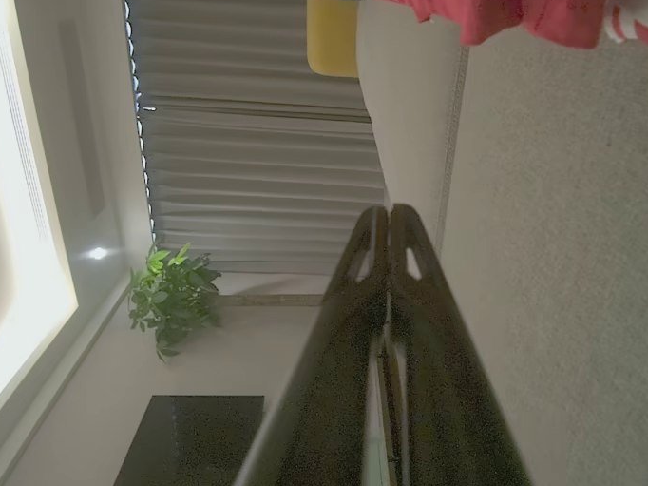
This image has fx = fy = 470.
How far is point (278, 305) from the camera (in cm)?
389.1
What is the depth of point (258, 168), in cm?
410.8
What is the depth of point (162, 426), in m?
2.799
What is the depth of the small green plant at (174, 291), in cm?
352.0
